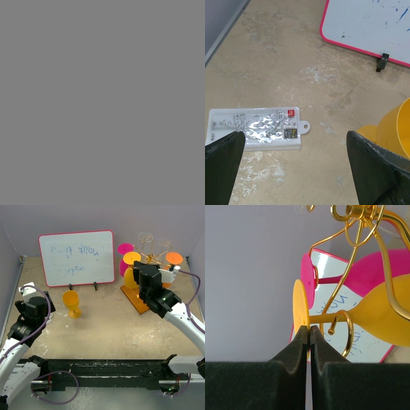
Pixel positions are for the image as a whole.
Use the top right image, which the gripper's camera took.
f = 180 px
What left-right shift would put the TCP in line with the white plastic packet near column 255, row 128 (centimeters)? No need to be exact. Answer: Left 9 cm
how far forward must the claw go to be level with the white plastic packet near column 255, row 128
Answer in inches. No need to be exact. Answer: 5 in
